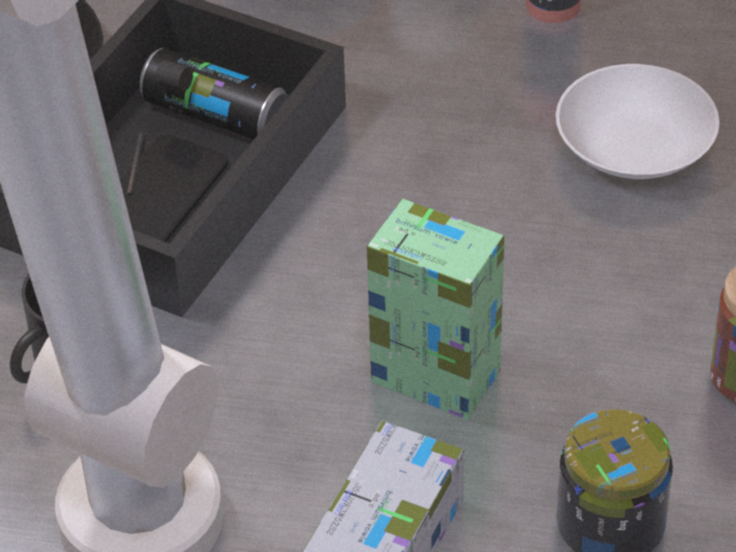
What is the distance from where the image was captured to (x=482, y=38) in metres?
2.19

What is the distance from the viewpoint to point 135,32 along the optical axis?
6.895 feet

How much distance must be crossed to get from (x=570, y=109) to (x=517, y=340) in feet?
0.89

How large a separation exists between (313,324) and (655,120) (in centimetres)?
39.9

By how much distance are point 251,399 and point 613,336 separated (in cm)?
31.4

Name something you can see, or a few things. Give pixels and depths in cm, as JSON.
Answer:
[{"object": "cap", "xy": [174, 75], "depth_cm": 205.6}, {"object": "bowl", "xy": [637, 120], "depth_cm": 209.8}]

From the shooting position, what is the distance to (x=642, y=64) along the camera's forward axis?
215.8 cm

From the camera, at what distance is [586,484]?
1.70 meters

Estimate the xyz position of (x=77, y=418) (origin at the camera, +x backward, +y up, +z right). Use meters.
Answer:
(-1.646, -0.105, -0.212)

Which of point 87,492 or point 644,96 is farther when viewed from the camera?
point 644,96

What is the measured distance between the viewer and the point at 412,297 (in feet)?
5.86

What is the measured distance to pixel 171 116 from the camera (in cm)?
211.7

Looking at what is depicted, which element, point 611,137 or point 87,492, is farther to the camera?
point 611,137

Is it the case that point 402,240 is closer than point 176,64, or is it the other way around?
point 402,240

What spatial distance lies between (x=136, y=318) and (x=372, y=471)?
0.869ft

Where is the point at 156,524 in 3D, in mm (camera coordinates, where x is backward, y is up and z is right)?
(-1744, -192, -164)

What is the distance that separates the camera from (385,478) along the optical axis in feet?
5.70

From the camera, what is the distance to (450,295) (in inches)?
69.34
